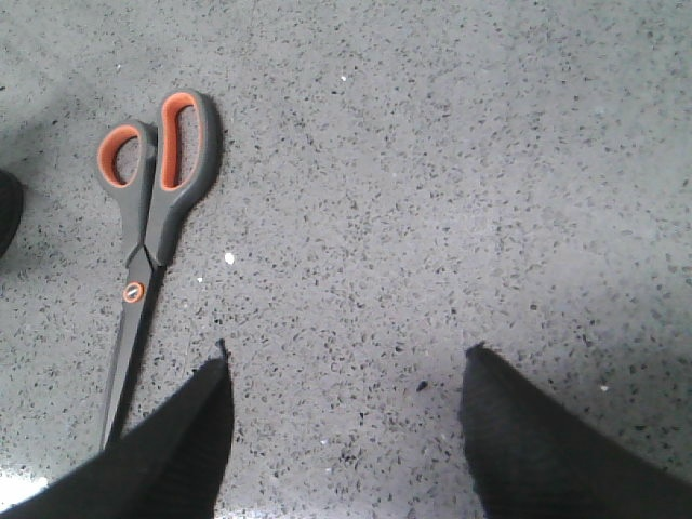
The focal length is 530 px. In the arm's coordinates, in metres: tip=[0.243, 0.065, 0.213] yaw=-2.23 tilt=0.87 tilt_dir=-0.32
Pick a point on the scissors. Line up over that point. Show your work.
Scissors: pixel (155, 200)
Spot straight below the gripper: (451, 435)
Gap right in the picture ≈ -0.139 m
Gap up in the picture ≈ 0.126 m
Picture right, in the arm's axes = (cos(yaw), sin(yaw)) = (cos(-2.23), sin(-2.23)) = (-0.612, -0.790)
Picture up, in the arm's axes = (-sin(yaw), cos(yaw)) = (0.790, -0.612)
Move = gap right × picture right + gap up × picture up = -0.139 × (-0.612, -0.790) + 0.126 × (0.790, -0.612) = (0.185, 0.033) m
Target = tip + move = (0.243, 0.065) + (0.185, 0.033) = (0.428, 0.098) m
Distance to move = √(0.185² + 0.033²) = 0.188 m
Already lined up (within 0.02 m)? 0.188 ≥ 0.02, so no
